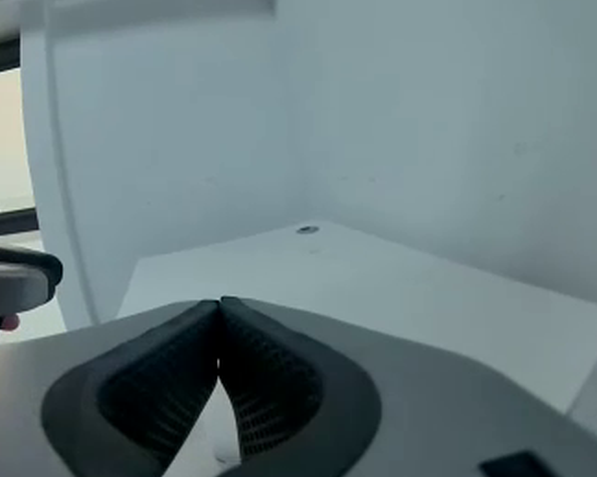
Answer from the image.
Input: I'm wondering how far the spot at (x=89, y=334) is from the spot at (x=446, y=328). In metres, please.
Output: 0.397 metres
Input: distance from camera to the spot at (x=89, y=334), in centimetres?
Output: 6.5 centimetres
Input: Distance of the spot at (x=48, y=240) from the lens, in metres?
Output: 0.748 metres
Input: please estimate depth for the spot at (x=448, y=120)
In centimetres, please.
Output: 49.2 centimetres
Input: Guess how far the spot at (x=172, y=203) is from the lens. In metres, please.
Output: 0.931 metres
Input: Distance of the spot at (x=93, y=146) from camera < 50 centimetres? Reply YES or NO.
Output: NO
